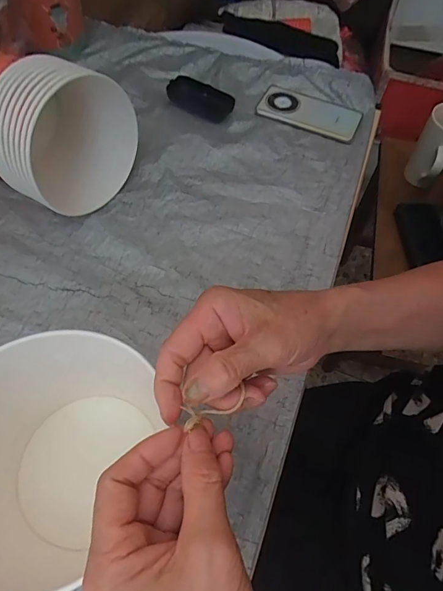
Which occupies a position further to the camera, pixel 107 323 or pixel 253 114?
pixel 253 114

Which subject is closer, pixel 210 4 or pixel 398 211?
pixel 398 211

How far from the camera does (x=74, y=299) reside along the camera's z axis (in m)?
0.45

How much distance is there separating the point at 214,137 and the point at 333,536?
0.53 meters

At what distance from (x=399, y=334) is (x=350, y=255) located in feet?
3.25

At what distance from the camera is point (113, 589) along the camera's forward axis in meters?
0.18

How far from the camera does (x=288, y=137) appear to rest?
604 mm

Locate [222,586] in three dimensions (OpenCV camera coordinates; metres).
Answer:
(0.000, 0.133, 0.179)

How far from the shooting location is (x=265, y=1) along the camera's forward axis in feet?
3.23

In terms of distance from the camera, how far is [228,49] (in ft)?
2.36

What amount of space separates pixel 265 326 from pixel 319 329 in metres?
0.04

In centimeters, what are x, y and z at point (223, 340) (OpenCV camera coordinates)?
(0.2, 3.0, 26.5)

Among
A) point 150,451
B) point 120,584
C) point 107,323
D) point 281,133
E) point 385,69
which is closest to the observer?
point 120,584

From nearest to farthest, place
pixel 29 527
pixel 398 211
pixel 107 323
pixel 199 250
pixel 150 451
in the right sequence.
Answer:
1. pixel 150 451
2. pixel 29 527
3. pixel 107 323
4. pixel 199 250
5. pixel 398 211

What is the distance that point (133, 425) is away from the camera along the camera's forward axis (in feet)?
1.29

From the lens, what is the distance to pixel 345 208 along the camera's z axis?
532mm

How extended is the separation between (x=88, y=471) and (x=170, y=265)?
23.9 centimetres

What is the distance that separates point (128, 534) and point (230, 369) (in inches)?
3.86

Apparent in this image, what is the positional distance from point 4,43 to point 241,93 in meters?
0.35

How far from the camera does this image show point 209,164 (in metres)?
0.56

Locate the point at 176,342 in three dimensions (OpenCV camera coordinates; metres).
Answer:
(-0.030, 0.031, 0.257)

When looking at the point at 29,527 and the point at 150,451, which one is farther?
the point at 29,527

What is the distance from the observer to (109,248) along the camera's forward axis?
0.49 metres
